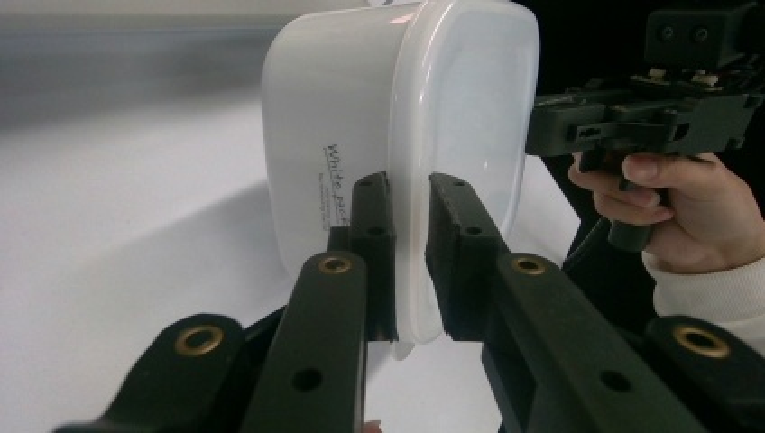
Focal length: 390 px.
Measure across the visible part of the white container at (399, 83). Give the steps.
Physical size ≈ 12.5 cm
Opposite edges: (269, 171), (522, 171)
Size in pixels = 522 − 269 = 253 px
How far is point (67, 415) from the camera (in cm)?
12.6
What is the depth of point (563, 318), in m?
0.061
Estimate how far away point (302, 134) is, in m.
0.149
